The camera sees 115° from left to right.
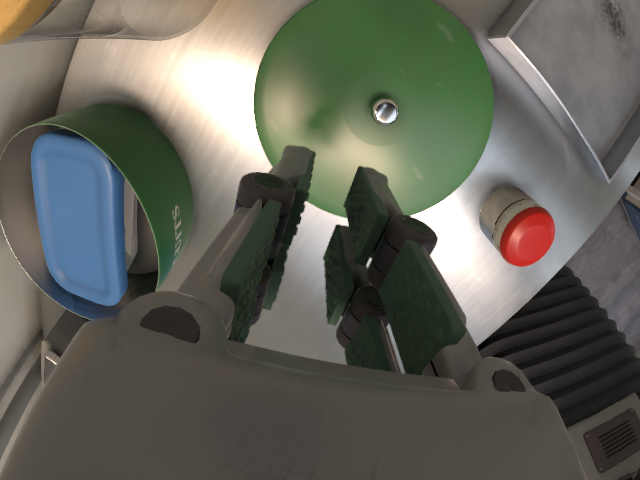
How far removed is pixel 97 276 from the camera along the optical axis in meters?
0.25

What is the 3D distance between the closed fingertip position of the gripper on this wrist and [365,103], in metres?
0.14

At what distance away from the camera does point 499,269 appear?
33.0 centimetres

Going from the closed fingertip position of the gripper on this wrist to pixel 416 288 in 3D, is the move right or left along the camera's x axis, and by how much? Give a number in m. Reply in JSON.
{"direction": "right", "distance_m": 0.024}

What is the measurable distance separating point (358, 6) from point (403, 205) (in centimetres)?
16.9

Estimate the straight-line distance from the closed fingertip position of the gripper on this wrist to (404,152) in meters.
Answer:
0.15

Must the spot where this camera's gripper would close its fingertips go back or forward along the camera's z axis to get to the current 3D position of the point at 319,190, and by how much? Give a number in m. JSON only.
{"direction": "forward", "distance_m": 0.135}

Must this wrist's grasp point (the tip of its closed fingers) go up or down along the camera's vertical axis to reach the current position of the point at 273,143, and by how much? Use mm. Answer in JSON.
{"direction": "up", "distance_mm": 72}

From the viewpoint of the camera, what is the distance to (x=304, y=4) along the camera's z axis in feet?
0.65

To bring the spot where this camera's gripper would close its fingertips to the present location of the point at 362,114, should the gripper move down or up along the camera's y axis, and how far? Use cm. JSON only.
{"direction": "up", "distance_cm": 9.1}

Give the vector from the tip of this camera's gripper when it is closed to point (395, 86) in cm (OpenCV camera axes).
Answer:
(5.8, -11.1, 8.9)

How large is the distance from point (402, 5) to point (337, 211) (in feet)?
0.59

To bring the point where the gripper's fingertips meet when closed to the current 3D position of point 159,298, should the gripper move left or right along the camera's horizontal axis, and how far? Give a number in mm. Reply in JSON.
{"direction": "left", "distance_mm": 23}

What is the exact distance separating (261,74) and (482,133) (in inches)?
7.34

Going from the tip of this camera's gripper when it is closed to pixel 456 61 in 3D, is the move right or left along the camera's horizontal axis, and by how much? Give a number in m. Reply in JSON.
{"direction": "right", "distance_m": 0.107}

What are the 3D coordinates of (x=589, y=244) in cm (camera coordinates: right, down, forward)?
(156.1, 2.6, 138.0)

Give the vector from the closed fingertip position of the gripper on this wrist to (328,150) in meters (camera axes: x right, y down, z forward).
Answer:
(0.007, -0.066, 0.117)

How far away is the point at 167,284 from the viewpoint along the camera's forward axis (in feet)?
1.11

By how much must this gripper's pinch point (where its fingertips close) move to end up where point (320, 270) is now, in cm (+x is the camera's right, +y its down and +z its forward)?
(0.1, 3.7, 19.9)

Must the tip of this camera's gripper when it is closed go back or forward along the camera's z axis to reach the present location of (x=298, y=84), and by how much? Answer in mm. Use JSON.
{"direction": "forward", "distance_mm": 90}
